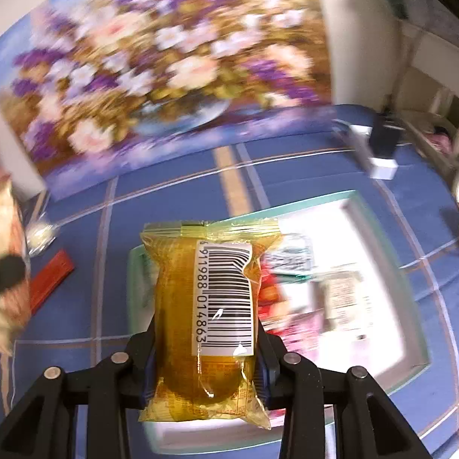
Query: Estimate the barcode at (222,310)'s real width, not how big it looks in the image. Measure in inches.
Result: Best guess: 0.9 inches.
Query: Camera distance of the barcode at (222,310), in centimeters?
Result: Somewhere near 8.4 centimeters.
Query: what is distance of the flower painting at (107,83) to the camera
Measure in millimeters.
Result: That's 268 millimeters.
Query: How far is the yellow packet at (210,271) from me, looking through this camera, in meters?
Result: Maybe 0.090 meters.
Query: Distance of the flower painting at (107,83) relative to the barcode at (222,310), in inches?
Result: That's roughly 14.8 inches.
